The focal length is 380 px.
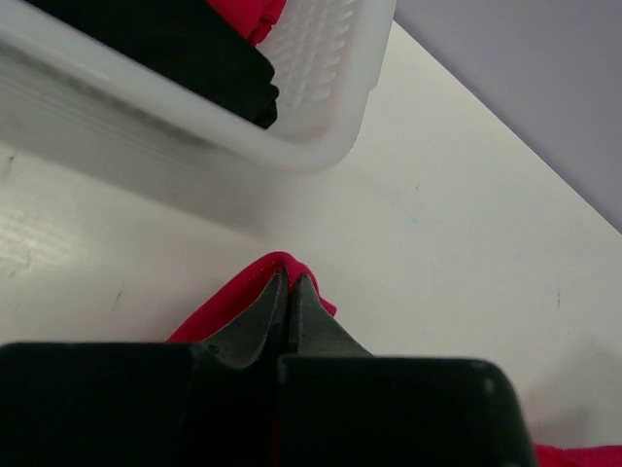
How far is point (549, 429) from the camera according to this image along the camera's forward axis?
1.428 ft

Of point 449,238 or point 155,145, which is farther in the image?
point 449,238

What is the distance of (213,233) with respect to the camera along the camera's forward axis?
0.787ft

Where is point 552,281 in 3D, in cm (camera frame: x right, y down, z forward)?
(30.6, 5.8, 47.5)

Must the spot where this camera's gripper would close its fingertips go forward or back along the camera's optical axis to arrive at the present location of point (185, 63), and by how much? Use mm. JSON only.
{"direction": "forward", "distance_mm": 28}

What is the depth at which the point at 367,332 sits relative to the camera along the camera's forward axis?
11.84 inches

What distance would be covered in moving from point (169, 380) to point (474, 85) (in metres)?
0.461

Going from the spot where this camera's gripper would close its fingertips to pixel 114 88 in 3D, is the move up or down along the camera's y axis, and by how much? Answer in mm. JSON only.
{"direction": "up", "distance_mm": 64}

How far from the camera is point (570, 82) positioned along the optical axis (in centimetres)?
37.5

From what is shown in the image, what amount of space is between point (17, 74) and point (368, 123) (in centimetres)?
24.1

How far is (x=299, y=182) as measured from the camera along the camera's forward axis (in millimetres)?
281

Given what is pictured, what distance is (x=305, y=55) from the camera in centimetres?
20.7

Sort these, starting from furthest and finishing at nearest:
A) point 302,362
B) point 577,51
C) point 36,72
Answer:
1. point 577,51
2. point 36,72
3. point 302,362

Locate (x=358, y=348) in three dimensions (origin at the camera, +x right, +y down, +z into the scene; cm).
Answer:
(1.0, 2.4, 8.1)

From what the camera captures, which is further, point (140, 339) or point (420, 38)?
point (420, 38)

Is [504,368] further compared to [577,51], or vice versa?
[504,368]

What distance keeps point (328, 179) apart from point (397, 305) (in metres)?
0.122

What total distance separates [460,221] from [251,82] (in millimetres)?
267

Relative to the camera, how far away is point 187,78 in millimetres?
177

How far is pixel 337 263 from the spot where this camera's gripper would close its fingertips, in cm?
14.5

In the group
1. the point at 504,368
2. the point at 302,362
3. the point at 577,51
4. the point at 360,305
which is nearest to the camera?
the point at 302,362

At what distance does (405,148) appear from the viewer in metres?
0.349

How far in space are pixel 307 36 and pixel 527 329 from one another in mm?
397

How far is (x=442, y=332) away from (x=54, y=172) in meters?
0.322

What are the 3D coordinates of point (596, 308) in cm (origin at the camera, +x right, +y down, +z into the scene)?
(41.0, 10.4, 53.8)

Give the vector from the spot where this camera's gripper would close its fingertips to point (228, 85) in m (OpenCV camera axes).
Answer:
(-0.035, -0.094, 0.042)

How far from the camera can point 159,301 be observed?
8.59 inches
